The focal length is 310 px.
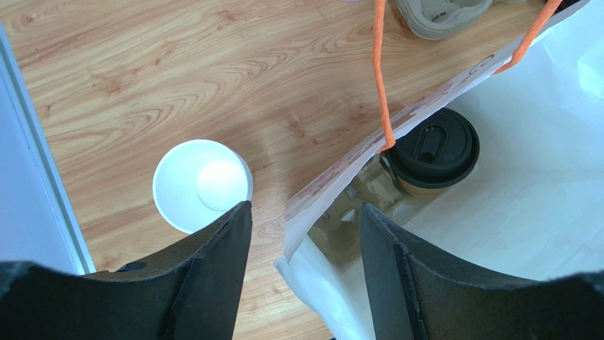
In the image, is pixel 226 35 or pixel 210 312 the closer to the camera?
pixel 210 312

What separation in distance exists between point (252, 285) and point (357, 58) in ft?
1.12

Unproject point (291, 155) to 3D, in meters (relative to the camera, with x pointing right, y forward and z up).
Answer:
(-0.020, 0.419, 0.024)

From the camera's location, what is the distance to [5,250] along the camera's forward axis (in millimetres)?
370

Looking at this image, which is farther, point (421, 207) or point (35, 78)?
point (35, 78)

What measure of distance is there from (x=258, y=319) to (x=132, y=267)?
0.39 meters

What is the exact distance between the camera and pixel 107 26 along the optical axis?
0.42 metres

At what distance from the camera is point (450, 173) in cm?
29.8

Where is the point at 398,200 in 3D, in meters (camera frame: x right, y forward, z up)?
(0.119, 0.396, -0.036)

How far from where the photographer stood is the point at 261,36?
0.42 meters

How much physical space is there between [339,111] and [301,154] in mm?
79

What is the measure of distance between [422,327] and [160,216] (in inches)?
16.25

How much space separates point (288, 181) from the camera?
0.42m

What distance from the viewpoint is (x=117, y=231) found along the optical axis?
41.3cm

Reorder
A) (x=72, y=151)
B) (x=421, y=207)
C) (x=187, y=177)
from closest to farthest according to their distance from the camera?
(x=187, y=177), (x=421, y=207), (x=72, y=151)

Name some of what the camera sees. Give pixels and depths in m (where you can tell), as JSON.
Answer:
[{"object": "paper bag", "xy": [539, 184]}, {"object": "takeout coffee", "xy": [418, 188], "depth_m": 0.315}, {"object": "lidded coffee cup", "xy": [434, 151], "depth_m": 0.303}]

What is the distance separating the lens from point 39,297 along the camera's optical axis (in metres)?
0.04

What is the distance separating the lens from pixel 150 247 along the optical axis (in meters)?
0.41
